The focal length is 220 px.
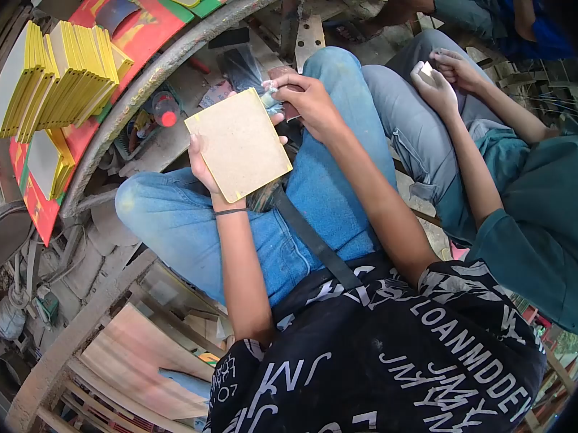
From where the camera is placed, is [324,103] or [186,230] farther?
[186,230]

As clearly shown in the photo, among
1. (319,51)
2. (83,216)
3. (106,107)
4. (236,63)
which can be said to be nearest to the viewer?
(106,107)

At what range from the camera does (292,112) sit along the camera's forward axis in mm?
302

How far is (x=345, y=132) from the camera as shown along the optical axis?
11.04 inches

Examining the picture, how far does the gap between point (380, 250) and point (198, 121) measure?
337 millimetres

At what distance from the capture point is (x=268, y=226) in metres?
0.371

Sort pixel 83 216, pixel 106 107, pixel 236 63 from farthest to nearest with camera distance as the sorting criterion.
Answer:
pixel 83 216
pixel 236 63
pixel 106 107

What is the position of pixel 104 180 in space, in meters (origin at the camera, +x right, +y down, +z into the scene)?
(-0.798, -0.166, 0.712)

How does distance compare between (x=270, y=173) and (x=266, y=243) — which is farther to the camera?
(x=266, y=243)

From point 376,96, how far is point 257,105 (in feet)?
0.862

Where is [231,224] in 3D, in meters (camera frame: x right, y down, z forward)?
(-0.087, 0.012, 0.329)

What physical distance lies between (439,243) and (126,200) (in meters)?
1.411

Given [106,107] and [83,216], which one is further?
[83,216]

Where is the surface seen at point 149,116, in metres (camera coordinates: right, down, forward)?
(-0.395, -0.292, 0.501)

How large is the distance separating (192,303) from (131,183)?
1.570 feet

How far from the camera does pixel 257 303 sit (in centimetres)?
32.7

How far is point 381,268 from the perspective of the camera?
12.37 inches

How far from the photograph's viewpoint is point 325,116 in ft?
0.901

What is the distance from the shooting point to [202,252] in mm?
342

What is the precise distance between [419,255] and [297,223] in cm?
19.4

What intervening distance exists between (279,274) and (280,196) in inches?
5.18

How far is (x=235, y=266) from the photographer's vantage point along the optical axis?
325mm

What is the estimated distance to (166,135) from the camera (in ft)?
1.845
